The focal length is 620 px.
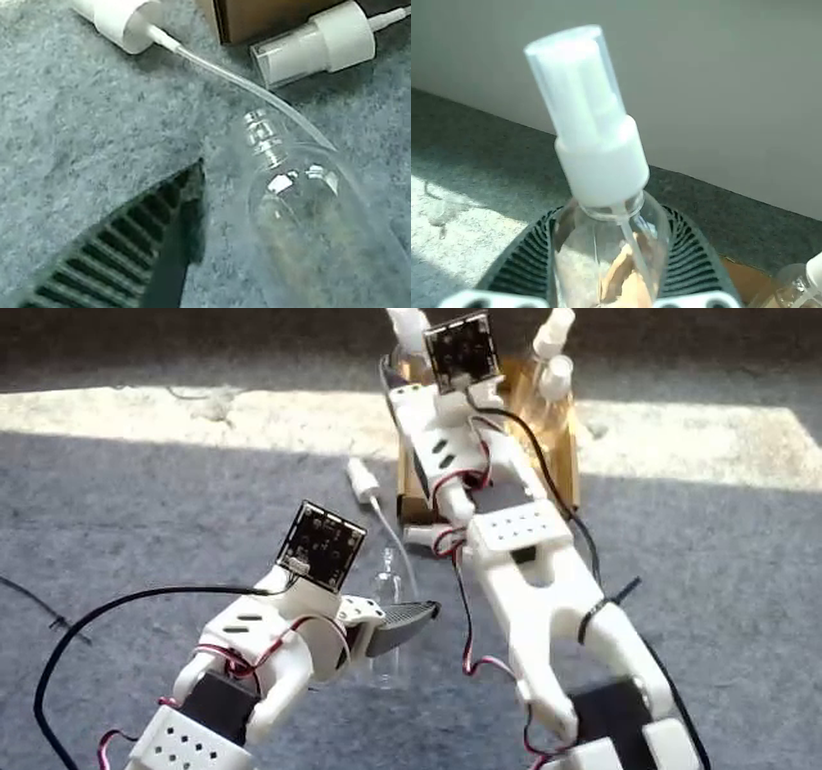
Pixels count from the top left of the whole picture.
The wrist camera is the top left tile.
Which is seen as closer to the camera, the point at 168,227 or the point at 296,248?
the point at 168,227

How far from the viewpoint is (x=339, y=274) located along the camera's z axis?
205mm

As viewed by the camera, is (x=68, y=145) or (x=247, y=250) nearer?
(x=247, y=250)

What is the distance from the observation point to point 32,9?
0.259m

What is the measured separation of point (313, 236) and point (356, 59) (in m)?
0.065

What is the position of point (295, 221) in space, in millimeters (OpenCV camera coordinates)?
(30, 23, 213)

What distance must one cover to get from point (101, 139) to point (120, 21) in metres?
0.045

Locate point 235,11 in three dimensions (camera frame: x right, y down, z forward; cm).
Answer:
(1.1, -5.1, 21.9)

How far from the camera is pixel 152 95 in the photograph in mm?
237

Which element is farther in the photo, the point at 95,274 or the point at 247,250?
the point at 247,250

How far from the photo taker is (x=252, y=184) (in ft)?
0.721

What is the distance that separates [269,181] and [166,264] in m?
0.108

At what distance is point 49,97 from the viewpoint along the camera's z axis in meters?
0.242

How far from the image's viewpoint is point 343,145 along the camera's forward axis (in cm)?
22.1

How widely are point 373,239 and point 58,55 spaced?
0.138 meters

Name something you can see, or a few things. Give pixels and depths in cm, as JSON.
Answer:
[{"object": "open bottle", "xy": [333, 243], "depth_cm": 20.9}]

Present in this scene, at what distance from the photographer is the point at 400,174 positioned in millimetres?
215

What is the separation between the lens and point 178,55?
9.56 inches
